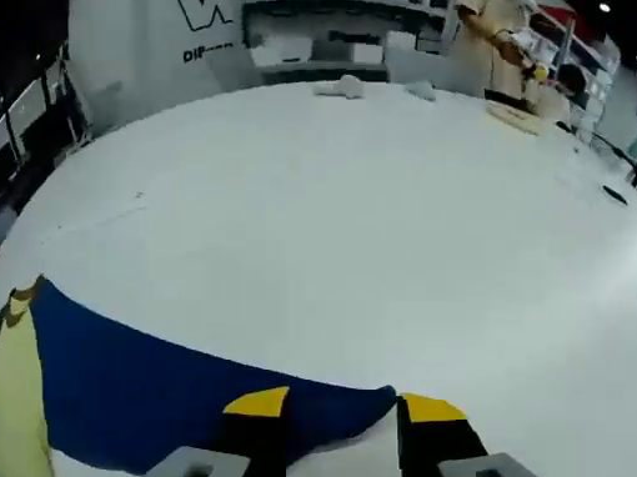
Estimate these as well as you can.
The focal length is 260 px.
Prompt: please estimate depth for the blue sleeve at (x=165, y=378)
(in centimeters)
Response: The blue sleeve at (x=165, y=378) sits about 13.6 centimeters away.

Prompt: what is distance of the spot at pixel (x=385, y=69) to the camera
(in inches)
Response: Its depth is about 65.2 inches.

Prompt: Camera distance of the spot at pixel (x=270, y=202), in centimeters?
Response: Maybe 26.6 centimeters.

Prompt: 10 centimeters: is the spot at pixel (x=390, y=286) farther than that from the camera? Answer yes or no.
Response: Yes

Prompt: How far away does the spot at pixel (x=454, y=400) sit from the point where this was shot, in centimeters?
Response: It's about 12.2 centimeters away.

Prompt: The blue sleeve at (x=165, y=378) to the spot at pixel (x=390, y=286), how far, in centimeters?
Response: That's roughly 17.5 centimeters.

